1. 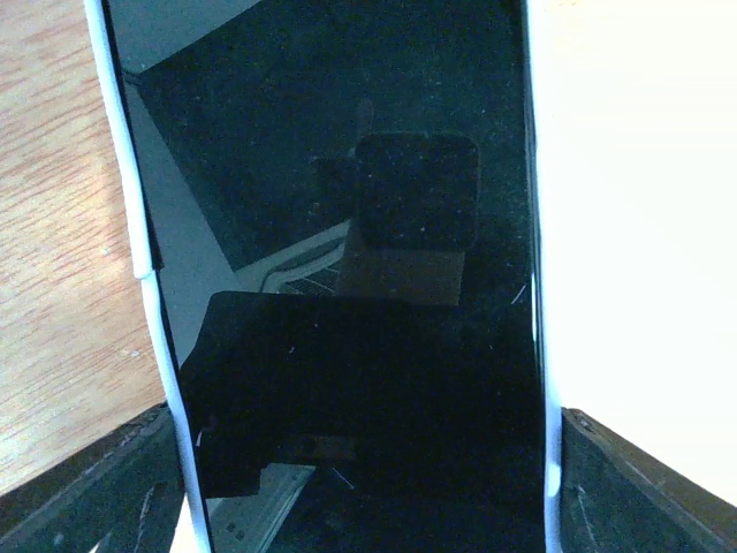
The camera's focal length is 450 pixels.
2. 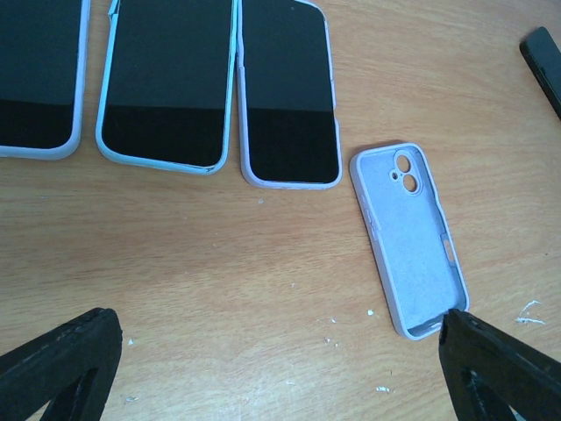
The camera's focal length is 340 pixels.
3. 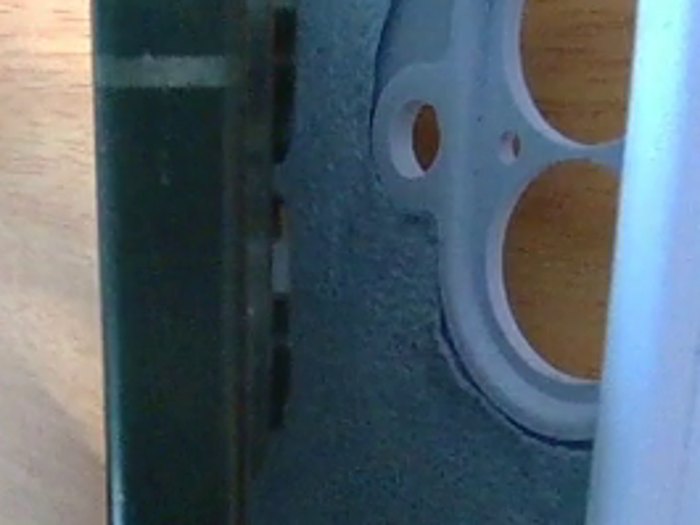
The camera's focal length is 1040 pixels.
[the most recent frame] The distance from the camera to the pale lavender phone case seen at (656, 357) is 0.067 metres.
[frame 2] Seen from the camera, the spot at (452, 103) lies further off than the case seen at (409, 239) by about 0.063 metres.
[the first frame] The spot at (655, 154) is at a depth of 0.096 metres.
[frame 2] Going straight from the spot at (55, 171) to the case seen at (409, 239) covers 0.253 metres.
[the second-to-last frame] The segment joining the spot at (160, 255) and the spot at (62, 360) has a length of 0.133 metres.
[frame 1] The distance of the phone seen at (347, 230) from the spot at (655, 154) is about 0.069 metres.
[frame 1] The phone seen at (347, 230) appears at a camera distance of 0.086 metres.
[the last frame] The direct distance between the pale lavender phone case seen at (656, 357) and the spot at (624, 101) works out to 0.030 metres.
